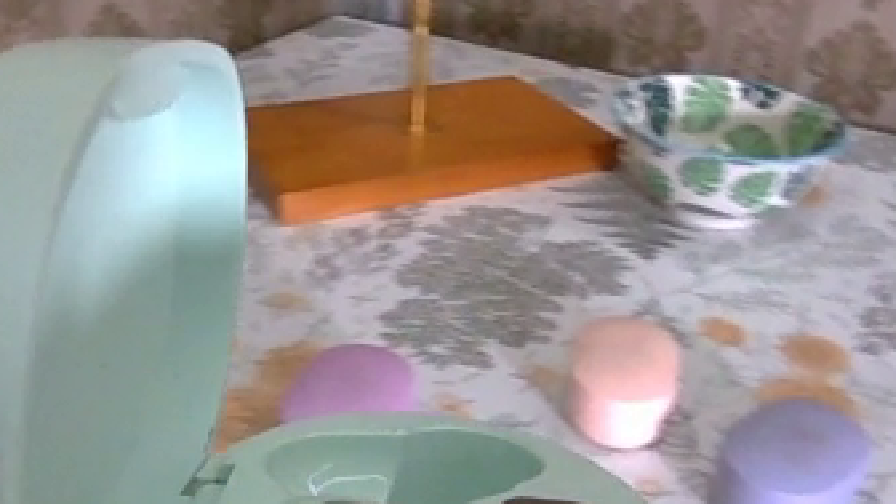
The pink pebble at pixel (625, 366) reaches the mint-green charging case at pixel (57, 140) after moving, by the camera's directions, 9.9 centimetres left, 5.8 centimetres up and 32.8 centimetres back.
Which way the bowl at pixel (732, 126) moves to reach the mint-green charging case at pixel (57, 140), left or right in the image: left.
Camera depth of the bowl at pixel (732, 126) relative to the mint-green charging case at pixel (57, 140): farther.
For the bowl at pixel (732, 126) versus the pink pebble in the camera frame, the vertical direction is up.
